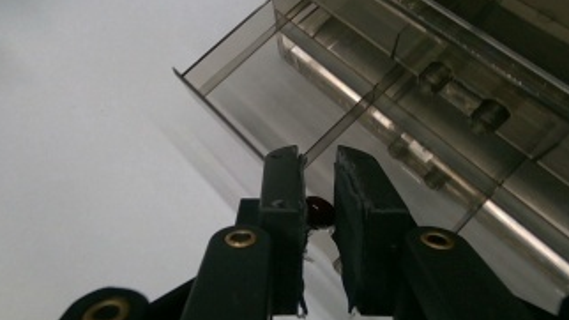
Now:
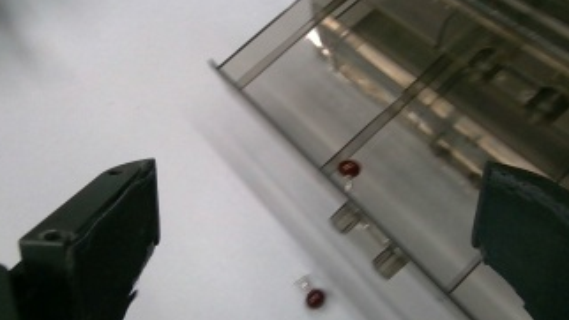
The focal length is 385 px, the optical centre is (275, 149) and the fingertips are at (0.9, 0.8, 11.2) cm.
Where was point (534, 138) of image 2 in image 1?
[479, 145]
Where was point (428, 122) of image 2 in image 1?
[386, 127]
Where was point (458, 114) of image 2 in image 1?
[411, 120]
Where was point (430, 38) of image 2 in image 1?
[384, 48]
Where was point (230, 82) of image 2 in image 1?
[194, 89]
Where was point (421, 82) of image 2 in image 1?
[377, 90]
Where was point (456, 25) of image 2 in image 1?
[408, 38]
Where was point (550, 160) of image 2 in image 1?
[494, 164]
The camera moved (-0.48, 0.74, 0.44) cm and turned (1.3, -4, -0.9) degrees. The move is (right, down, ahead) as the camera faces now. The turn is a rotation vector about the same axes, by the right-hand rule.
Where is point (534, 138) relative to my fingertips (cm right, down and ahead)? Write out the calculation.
In image 1: (479, 145)
Lens distortion: small
With the camera's turn undone = (479, 145) rotated by (-1.3, 4, 0.9) degrees = (515, 157)
Disparity in x = 515 - 534 = -19 px
Pixels from centre = 515 - 275 = 240 px
Depth = (focal length * move right - pixels from centre * move ahead) / disparity = (385 * (-0.48) - 240 * 0.44) / (-19) = (-184.8 - 105.6) / (-19) = -290.4 / (-19) = 15.3 cm
Right of the camera = (x - centre x) * depth / focal length = (534 - 275) * 15.3 / 385 = 10.3 cm
Down from the camera = (y - centre y) * depth / focal length = (138 - 149) * 15.3 / 385 = -0.4 cm
Offset = (right, down, depth) - fingertips = (10.3, -0.4, 15.3) - (0.9, 0.8, 11.2) = (9.4, -1.2, 4.1) cm
Would closing now pinch that exact spot? no
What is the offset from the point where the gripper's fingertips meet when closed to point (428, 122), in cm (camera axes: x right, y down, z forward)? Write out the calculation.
In image 1: (386, 127)
Lens distortion: small
With the camera's turn undone = (386, 127) rotated by (-1.3, 4, 0.9) degrees = (416, 137)
Disparity in y = 137 - 122 = 15 px
Pixels from centre = 137 - 149 = -12 px
Depth = (focal length * move down - pixels from centre * move ahead) / disparity = (385 * 0.74 - (-12) * 0.44) / 15 = (284.9 - (-5.28)) / 15 = 290.18 / 15 = 19.3 cm
Right of the camera = (x - centre x) * depth / focal length = (428 - 275) * 19.3 / 385 = 7.7 cm
Down from the camera = (y - centre y) * depth / focal length = (122 - 149) * 19.3 / 385 = -1.4 cm
Offset = (right, down, depth) - fingertips = (7.7, -1.4, 19.3) - (0.9, 0.8, 11.2) = (6.8, -2.2, 8.1) cm
Would closing now pinch that exact spot? no
